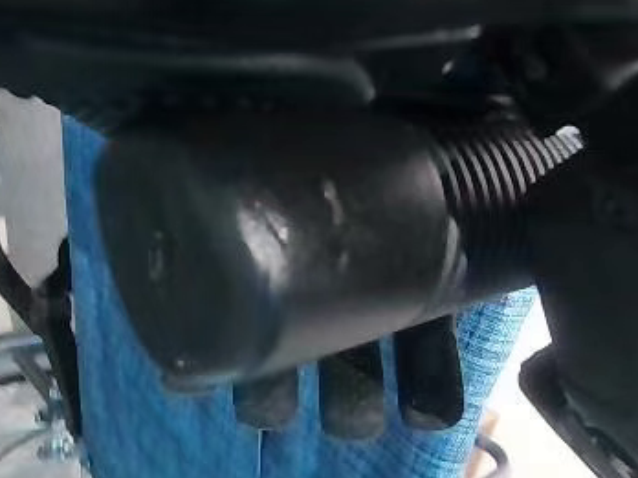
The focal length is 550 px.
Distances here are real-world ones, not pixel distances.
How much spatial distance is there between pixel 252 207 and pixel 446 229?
0.096 ft

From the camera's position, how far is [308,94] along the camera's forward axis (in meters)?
0.07

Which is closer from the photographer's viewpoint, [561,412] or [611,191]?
[611,191]

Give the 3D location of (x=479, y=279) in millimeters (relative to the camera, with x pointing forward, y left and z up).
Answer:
(84, -24, -6)

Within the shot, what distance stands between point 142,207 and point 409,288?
0.04 meters

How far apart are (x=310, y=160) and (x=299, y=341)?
0.02 meters

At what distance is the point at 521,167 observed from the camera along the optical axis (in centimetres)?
8.2

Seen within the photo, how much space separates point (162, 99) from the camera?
68 mm

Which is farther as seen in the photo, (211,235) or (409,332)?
(409,332)

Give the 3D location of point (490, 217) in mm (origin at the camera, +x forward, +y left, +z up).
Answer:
(80, -24, 3)

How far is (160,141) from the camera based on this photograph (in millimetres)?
67

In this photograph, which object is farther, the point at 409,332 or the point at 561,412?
the point at 409,332

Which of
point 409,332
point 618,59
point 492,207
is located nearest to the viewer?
point 618,59

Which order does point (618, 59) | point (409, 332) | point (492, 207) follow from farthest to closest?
point (409, 332), point (492, 207), point (618, 59)

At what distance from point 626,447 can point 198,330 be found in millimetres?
60

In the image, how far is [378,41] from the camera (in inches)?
2.66

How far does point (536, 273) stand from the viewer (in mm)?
79

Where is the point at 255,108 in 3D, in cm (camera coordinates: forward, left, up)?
(7.0, 0.8, 1.5)

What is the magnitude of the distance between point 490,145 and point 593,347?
0.03 meters

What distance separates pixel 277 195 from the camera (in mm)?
64

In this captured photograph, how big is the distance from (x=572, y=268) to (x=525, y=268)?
14 millimetres

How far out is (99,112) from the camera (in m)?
0.07

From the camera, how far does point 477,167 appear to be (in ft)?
0.27
